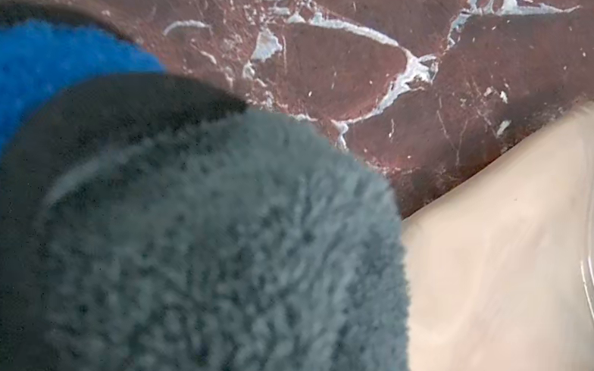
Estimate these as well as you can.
From where the camera is, is the point at (321,110) the more distant one compared to the point at (579,292)?
No.

The point at (425,57) — depth? Answer in centimeters. Roughly is fine. Write numbers in words.
Twenty-five centimetres.

Please report the distance between the lens and the point at (167,35). Answer in centimeters. Roughly is fine. Write numbers in words.
Twenty centimetres.

Is the gap between the camera and the point at (411,29) smaller than 17 centimetres?
No.

depth from camera for the point at (350,135)
Answer in centimeters. Roughly is fine. Write numbers in words.
Twenty-three centimetres.

Estimate, in the real 3D scene, the distance from the point at (579,292) to the point at (350,135). Answer in centimeters. Roughly is fine. Write numbers in words.
Fifteen centimetres.

distance from camera to the point at (436,190)? Answer in centimeters. Roughly is fine. Write numbers in words.
Twenty-four centimetres.

